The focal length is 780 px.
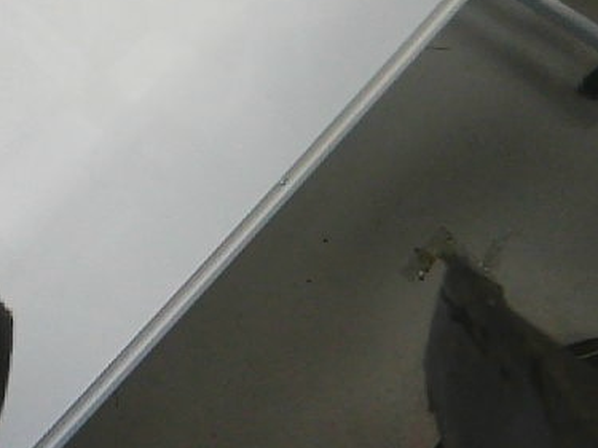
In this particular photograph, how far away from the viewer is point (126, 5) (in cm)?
39.3

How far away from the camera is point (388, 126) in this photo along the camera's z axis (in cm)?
123.5

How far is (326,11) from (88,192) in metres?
0.188

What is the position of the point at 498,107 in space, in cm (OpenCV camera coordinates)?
(30.8, -18.2, 124.6)

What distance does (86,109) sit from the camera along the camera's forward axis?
1.318ft

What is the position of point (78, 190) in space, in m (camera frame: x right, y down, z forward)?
(-0.120, -0.018, 0.418)

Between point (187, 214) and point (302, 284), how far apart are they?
704mm

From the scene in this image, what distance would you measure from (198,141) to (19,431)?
0.199 meters

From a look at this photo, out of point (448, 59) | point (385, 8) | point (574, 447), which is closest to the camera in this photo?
point (574, 447)

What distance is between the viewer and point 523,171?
4.000 feet

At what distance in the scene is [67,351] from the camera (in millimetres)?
457

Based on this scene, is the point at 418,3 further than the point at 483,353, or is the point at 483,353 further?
the point at 418,3

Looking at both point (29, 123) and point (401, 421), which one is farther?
point (401, 421)

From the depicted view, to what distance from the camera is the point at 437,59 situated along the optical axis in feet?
4.152

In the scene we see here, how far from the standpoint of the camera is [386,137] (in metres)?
1.231

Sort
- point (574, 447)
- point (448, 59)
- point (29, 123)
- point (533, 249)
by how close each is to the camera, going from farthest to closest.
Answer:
1. point (448, 59)
2. point (533, 249)
3. point (29, 123)
4. point (574, 447)

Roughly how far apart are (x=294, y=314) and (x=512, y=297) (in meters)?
0.310

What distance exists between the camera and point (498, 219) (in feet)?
3.929

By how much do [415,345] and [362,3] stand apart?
72.2cm

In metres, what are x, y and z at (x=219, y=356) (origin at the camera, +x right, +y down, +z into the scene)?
(-0.115, 0.190, 1.140)

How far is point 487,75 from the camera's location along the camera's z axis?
49.60 inches

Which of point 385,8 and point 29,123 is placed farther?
point 385,8

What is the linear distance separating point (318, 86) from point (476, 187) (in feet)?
2.456
